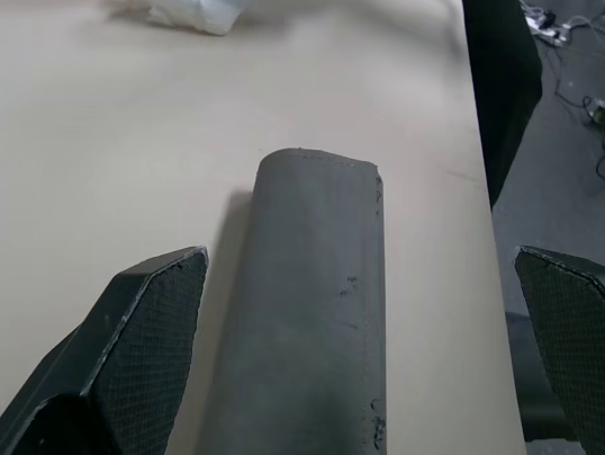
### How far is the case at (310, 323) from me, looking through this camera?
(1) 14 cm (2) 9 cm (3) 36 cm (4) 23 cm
(1)

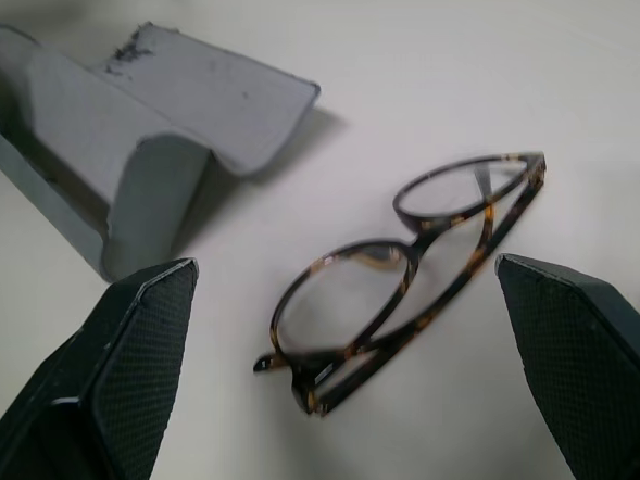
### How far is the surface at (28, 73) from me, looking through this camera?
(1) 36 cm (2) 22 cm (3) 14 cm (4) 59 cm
(2)

